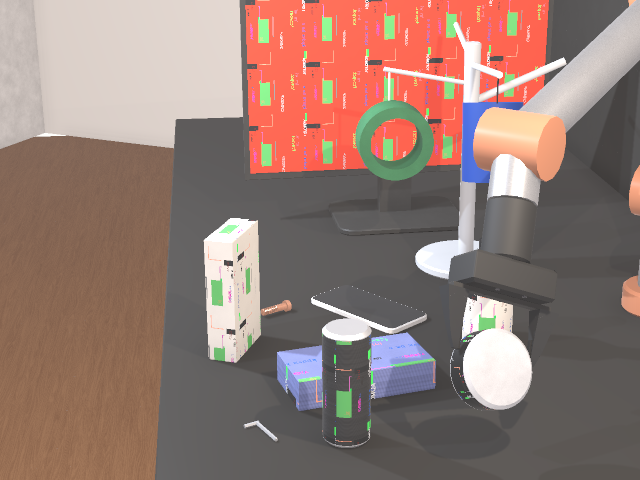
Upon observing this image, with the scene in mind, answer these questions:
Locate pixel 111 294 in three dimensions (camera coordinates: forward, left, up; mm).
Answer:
(3836, 692, -181)

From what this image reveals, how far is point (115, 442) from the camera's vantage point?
2.902 m

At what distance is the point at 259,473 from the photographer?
1211 millimetres

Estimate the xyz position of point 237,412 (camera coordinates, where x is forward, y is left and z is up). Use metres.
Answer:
(1.338, 0.096, -0.200)

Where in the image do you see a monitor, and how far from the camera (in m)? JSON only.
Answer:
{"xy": [342, 76], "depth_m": 1.911}

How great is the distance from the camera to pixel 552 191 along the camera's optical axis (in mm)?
2150

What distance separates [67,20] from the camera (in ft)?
18.535

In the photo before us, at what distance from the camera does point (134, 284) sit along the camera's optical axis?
12.859ft

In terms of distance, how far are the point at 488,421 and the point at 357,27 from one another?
0.807 metres

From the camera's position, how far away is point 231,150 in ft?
8.021

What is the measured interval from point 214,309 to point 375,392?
233 mm

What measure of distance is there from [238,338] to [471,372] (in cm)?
37.5

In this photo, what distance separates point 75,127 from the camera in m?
5.829

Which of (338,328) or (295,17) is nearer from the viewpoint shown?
(338,328)

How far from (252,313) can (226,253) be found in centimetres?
12.1

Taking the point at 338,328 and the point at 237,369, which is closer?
the point at 338,328

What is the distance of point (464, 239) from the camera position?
1.766m
